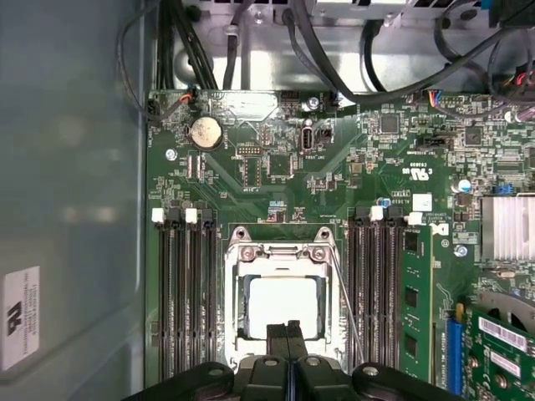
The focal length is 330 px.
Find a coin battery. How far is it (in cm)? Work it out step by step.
Position in the image: (204, 131)
Opposite edges: (206, 117), (206, 149)
Apparent size = 149 - 117 = 32 px
Physical size ≈ 2.1 cm
Distance = focal length × physical size / apparent size = 330 × 2.1 / 32 = 21.7 cm
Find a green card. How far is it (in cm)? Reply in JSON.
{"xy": [501, 342], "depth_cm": 17.6}
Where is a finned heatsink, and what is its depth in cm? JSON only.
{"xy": [506, 225], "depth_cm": 21.4}
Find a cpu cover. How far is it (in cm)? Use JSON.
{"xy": [278, 251], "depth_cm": 21.4}
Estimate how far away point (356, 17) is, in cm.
15.2
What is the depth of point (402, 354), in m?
0.212
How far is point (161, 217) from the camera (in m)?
0.202
